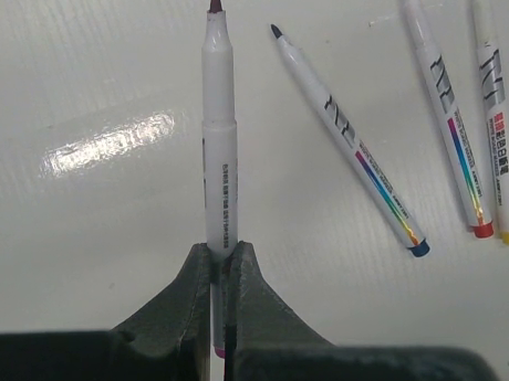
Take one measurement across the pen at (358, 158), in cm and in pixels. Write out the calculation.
Physical size ≈ 13.5 cm
Edges: (271, 25), (423, 255)
Size in the image = √((423 - 271)² + (255 - 25)²) = 276 px
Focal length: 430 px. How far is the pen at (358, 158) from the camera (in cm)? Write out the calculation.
Distance = focal length · physical size / size in the image = 430 · 13.5 / 276 = 21.0 cm
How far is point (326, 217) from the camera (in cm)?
21.8
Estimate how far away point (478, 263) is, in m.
0.222
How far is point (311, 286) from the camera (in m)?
0.224
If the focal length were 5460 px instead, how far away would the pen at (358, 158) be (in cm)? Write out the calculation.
Distance = focal length · physical size / size in the image = 5460 · 13.5 / 276 = 267.1 cm
